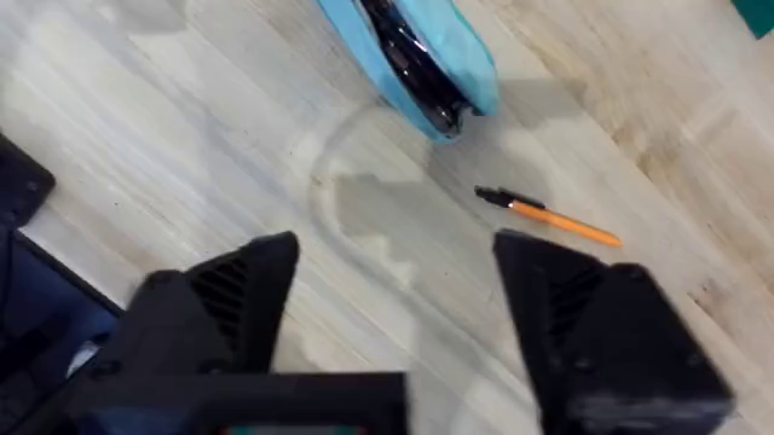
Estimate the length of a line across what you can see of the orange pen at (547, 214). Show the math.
Actual size ≈ 14.6 cm
Endpoints: (475, 187), (620, 242)
Size in the image = √((620 − 475)² + (242 − 187)²) = 155 px
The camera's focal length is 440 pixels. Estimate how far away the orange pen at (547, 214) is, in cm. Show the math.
Depth = focal length × actual size / size in the image = 440 × 14.6 / 155 = 41.4 cm
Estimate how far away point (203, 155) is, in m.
0.407
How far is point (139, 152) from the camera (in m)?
0.408
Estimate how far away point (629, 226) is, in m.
0.414
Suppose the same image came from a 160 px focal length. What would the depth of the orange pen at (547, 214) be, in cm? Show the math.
Depth = focal length × actual size / size in the image = 160 × 14.6 / 155 = 15.1 cm
